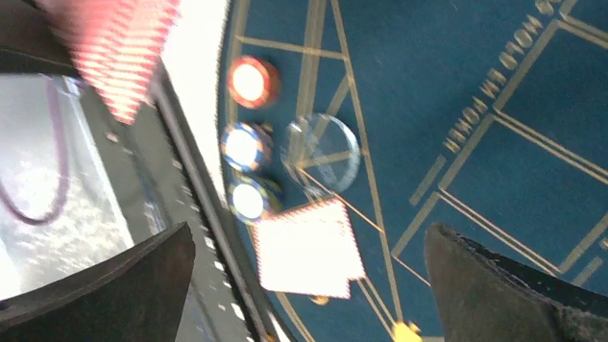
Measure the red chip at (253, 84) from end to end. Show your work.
True span ~ 4.1 cm
Opposite edges: (253, 58), (253, 108)
Span in pixels = 108 - 58 = 50 px
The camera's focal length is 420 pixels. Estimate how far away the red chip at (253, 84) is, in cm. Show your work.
Depth = focal length * true span / span in pixels = 420 * 4.1 / 50 = 34.4 cm
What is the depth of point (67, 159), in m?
0.543
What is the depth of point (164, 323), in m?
0.120
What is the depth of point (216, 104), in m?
0.392
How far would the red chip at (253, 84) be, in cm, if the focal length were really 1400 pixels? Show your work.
Depth = focal length * true span / span in pixels = 1400 * 4.1 / 50 = 114.8 cm
